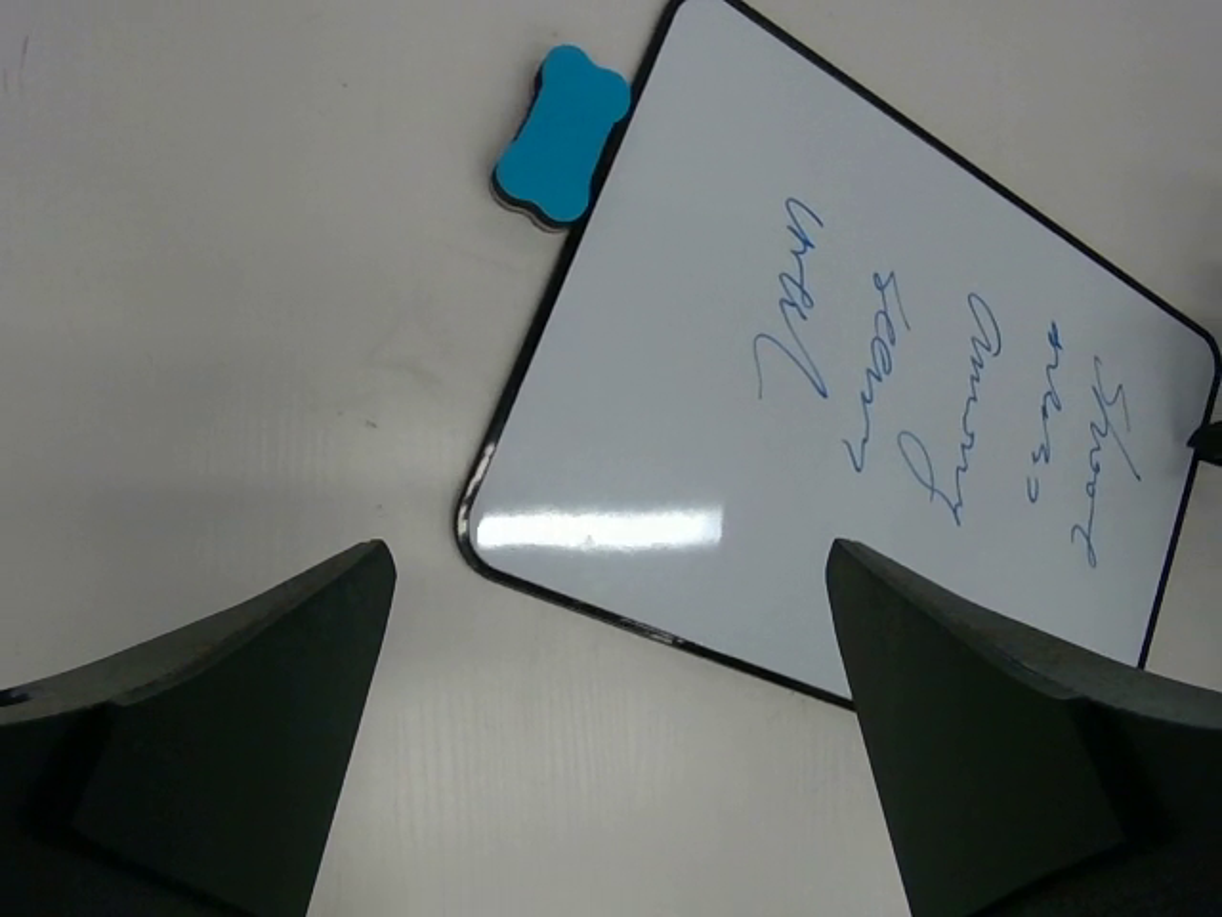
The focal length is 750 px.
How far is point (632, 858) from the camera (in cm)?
33.6
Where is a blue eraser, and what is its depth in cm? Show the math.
Pixel: (545, 170)
Edges: (530, 212), (596, 66)
Size in pixels = sqrt((596 - 530)^2 + (212 - 66)^2) = 160 px
Physical size ≈ 7.1 cm
Depth = focal length * physical size / size in pixels = 750 * 7.1 / 160 = 33.3 cm
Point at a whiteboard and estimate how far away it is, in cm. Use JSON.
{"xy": [808, 335], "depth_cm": 37.2}
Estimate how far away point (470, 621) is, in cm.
31.5
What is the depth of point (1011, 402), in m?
0.410
